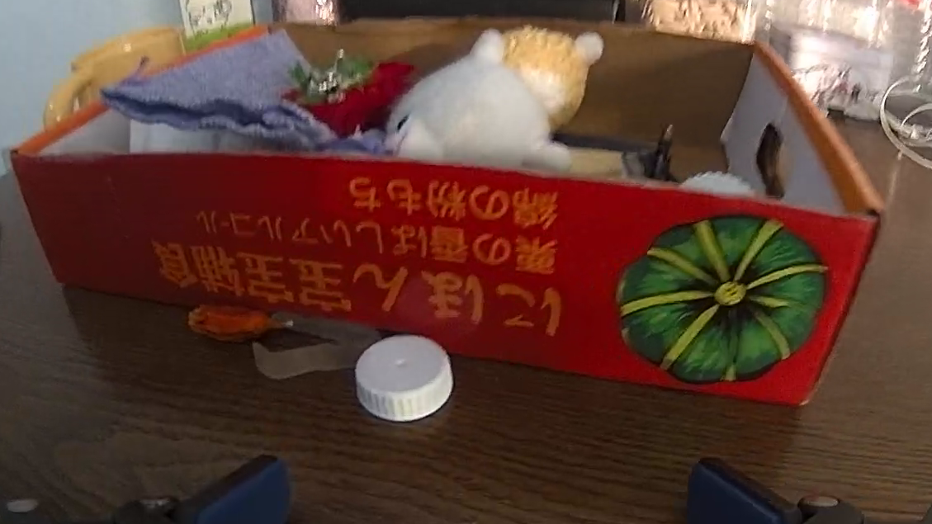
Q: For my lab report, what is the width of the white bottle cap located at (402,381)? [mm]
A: 30
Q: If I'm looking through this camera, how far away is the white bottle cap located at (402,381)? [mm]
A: 181
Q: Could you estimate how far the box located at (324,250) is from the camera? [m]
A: 0.187
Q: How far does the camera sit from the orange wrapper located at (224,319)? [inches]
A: 8.1
